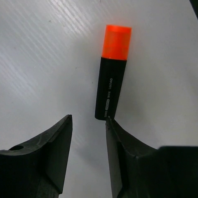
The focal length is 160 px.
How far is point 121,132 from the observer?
0.332ft

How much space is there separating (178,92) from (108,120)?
113 mm

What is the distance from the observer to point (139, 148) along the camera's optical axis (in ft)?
0.248

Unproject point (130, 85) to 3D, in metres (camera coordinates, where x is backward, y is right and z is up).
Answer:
(-0.191, 0.037, 0.015)

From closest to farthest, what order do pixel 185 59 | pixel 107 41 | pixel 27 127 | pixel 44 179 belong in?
1. pixel 44 179
2. pixel 107 41
3. pixel 185 59
4. pixel 27 127

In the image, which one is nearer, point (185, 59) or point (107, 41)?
point (107, 41)

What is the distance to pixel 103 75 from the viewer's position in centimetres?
17.1

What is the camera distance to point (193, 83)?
0.194m

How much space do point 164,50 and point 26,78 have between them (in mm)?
159

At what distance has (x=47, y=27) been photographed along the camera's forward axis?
0.166 metres

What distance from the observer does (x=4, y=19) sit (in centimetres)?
16.2

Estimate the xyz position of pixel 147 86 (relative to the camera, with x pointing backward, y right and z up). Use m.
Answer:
(-0.193, 0.057, 0.014)

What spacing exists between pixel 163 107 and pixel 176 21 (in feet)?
0.321

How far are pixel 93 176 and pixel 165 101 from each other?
5.75 inches

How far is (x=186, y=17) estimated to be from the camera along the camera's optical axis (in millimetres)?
169

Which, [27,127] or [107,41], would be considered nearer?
[107,41]

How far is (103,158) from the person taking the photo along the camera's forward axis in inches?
8.83
